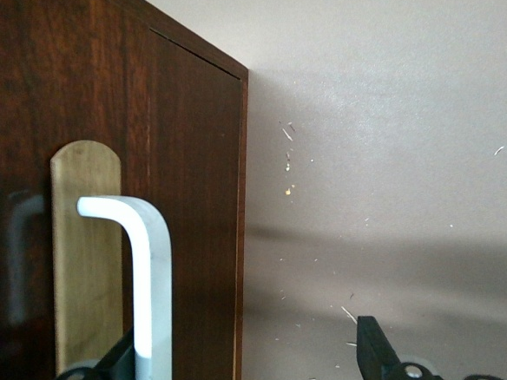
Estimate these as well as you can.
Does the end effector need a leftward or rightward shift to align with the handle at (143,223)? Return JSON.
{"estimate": "left"}
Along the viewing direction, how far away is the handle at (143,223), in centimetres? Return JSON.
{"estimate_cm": 11.9}
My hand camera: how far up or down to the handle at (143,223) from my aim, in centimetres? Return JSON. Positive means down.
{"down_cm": -5.7}
